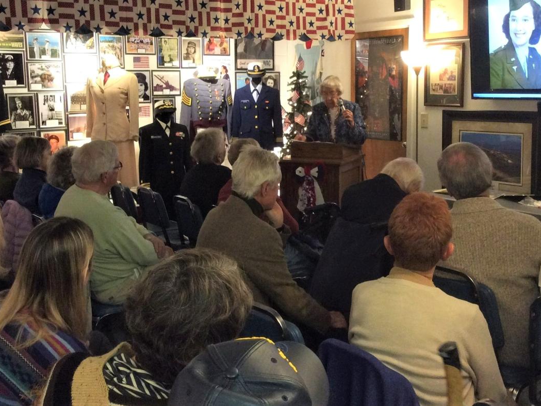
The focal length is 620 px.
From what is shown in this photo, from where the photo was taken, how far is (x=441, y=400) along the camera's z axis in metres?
1.76

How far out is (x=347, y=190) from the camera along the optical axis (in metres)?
2.90

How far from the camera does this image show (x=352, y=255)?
2.65m

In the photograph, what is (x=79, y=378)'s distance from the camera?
114cm

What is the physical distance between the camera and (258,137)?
686cm

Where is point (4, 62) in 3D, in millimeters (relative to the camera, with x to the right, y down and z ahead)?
(-2568, -1354, 5949)

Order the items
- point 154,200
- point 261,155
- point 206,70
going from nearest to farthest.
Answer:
point 261,155 < point 154,200 < point 206,70

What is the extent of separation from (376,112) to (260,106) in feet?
4.33

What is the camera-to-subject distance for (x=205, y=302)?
1230 millimetres

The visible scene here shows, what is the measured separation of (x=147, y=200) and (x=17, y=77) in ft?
8.03

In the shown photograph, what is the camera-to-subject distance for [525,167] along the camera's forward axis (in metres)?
5.28

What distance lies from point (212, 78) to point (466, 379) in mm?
5677

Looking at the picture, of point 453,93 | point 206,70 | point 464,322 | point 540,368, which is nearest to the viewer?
point 464,322

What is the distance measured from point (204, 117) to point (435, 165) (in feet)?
8.35

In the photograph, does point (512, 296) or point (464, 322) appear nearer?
point (464, 322)

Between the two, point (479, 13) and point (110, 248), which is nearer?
point (110, 248)

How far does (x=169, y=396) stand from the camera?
0.85 meters

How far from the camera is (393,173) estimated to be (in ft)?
10.7

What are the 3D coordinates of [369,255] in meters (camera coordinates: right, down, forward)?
(0.41, 0.22, 2.61)

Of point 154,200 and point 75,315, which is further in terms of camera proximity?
point 154,200

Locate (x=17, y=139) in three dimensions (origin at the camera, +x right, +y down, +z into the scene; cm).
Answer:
(-179, -45, 437)

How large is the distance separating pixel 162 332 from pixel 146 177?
4783 millimetres

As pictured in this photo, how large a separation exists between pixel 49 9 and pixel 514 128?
381 cm
